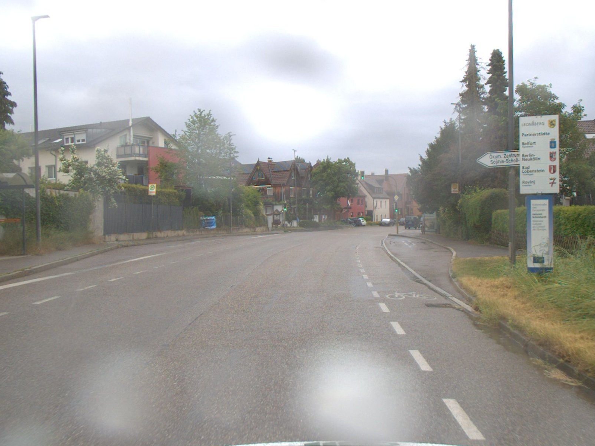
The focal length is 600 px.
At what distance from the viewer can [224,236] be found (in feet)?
156

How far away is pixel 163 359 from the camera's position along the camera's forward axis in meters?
6.78

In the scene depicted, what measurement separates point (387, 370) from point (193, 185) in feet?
150

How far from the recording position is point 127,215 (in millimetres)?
34673

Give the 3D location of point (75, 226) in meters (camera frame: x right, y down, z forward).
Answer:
(-10.11, 0.16, 27.82)

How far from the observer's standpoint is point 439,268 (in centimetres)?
1849

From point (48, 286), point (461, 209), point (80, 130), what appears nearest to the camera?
point (48, 286)

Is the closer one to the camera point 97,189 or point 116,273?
point 116,273

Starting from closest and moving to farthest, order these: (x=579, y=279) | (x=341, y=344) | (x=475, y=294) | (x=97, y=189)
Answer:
(x=341, y=344), (x=579, y=279), (x=475, y=294), (x=97, y=189)

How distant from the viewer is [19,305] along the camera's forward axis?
1057cm

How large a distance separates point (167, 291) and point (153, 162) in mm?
48603

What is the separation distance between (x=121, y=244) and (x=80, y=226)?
3.13 m

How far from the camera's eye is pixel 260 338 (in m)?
7.90

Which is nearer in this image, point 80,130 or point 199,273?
point 199,273

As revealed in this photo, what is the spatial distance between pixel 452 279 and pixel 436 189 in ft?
79.2

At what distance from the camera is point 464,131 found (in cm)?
4613

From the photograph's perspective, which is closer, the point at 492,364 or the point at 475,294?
the point at 492,364

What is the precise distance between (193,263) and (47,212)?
8.34 meters

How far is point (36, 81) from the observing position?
2196 centimetres

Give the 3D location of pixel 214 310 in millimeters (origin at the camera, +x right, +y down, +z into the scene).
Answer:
(-1430, 1439, 10387)

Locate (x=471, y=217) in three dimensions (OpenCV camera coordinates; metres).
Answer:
(9.57, -0.31, 32.71)

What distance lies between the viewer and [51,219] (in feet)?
84.8

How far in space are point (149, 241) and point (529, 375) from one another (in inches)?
1183
